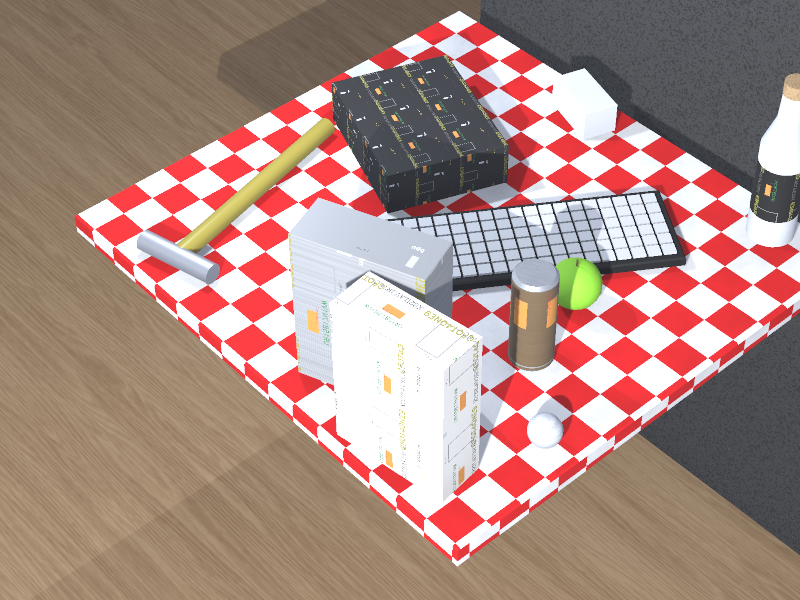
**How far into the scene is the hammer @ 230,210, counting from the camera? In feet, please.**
About 7 ft.

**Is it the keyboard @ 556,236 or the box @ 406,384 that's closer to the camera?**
The box.

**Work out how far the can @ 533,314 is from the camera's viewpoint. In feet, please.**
About 6 ft.

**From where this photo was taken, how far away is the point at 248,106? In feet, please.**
About 11 ft.

